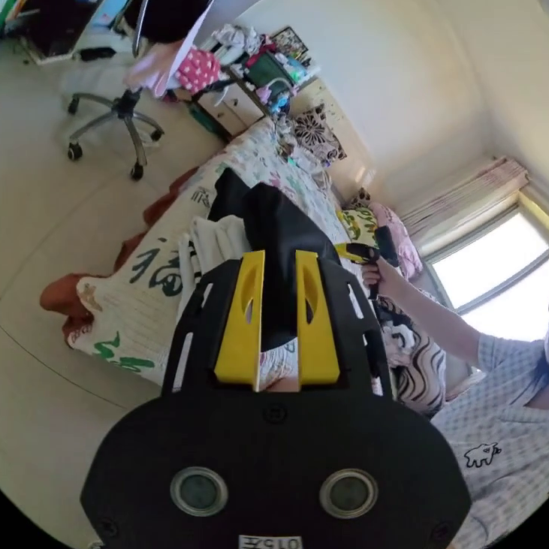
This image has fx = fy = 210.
Q1. Checking: how far is pixel (357, 230) from my camera right now? (in meters)
A1. about 2.28 m

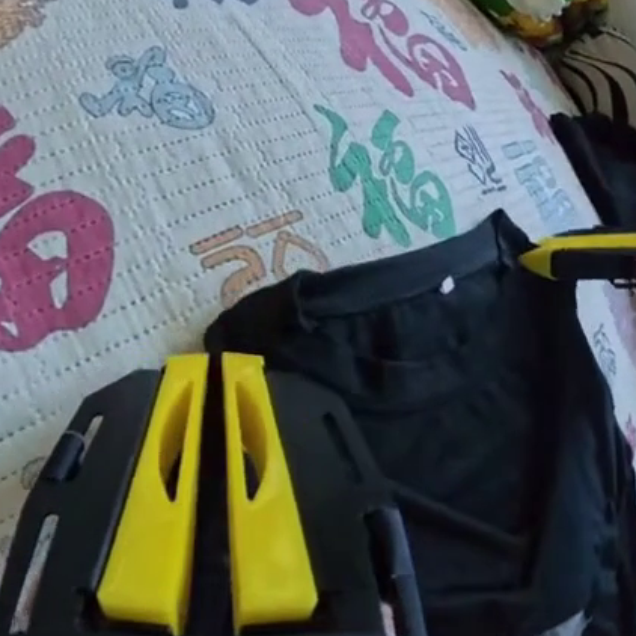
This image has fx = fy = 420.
Q2. Checking: how far is pixel (157, 142) from my camera right now? (in meters)
A2. about 0.24 m

